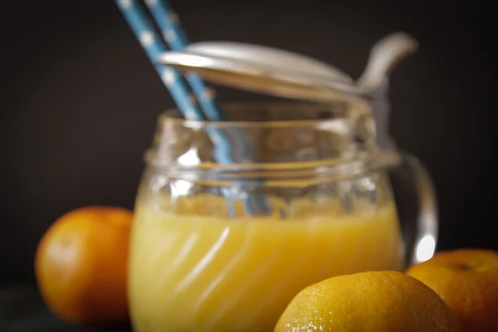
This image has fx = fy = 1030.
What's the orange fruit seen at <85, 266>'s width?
roughly 0.044 metres
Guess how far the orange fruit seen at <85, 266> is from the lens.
roughly 0.385 metres
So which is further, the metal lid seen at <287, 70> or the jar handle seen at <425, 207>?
the jar handle
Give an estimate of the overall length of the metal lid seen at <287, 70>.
roughly 0.081 metres
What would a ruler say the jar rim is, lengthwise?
roughly 0.075 metres
